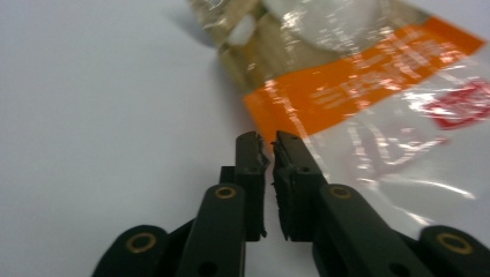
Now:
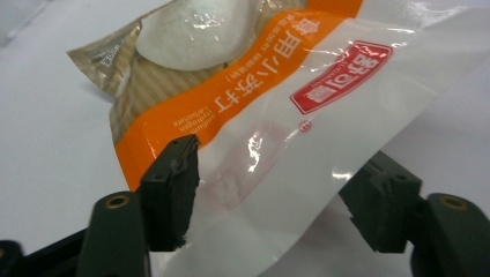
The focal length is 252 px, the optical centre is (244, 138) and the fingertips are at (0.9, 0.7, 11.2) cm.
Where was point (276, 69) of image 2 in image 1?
[402, 76]
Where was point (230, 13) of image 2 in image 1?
[355, 5]
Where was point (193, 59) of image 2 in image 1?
[322, 36]
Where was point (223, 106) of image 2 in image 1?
[353, 93]
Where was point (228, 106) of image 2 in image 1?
[358, 95]
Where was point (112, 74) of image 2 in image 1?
[218, 16]
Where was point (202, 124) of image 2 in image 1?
[334, 103]
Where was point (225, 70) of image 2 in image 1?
[350, 59]
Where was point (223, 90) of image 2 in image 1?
[351, 77]
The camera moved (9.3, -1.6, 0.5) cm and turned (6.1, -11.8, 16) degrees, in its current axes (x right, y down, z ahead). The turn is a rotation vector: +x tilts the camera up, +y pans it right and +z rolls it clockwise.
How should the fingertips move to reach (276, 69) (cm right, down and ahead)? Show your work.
Same point in image 1: (402, 76)
Lens distortion: small
With the camera's turn undone = (402, 76) rotated by (-6.1, 11.8, -16) degrees = (454, 42)
Shift in x = 454 − 276 = 178 px
Pixels from centre = 454 − 244 = 210 px
Depth = (focal length × move right − pixels from centre × move ahead) ÷ shift = (252 × 9.3 − 210 × 0.5) ÷ 178 = (2343.6 − 105) ÷ 178 = 2238.6 ÷ 178 = 12.6 cm
Right of the camera = (x − centre x) × depth ÷ focal length = (276 − 244) × 12.6 ÷ 252 = 1.6 cm
Down from the camera = (y − centre y) × depth ÷ focal length = (69 − 138) × 12.6 ÷ 252 = -3.4 cm
Offset = (right, down, depth) − fingertips = (1.6, -3.4, 12.6) − (0.9, 0.7, 11.2) = (0.7, -4.1, 1.4) cm
Between the fingers? no
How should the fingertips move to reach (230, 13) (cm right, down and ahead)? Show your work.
Same point in image 1: (355, 5)
Lens distortion: small
With the camera's turn undone = (355, 5) rotated by (-6.1, 11.8, -16) degrees = (373, -7)
Shift in x = 373 − 230 = 143 px
Pixels from centre = 373 − 244 = 129 px
Depth = (focal length × move right − pixels from centre × move ahead) ÷ shift = (252 × 9.3 − 129 × 0.5) ÷ 143 = (2343.6 − 64.5) ÷ 143 = 2279.1 ÷ 143 = 15.9 cm
Right of the camera = (x − centre x) × depth ÷ focal length = (230 − 244) × 15.9 ÷ 252 = -0.9 cm
Down from the camera = (y − centre y) × depth ÷ focal length = (13 − 138) × 15.9 ÷ 252 = -7.9 cm
Offset = (right, down, depth) − fingertips = (-0.9, -7.9, 15.9) − (0.9, 0.7, 11.2) = (-1.8, -8.6, 4.7) cm
Between the fingers? no
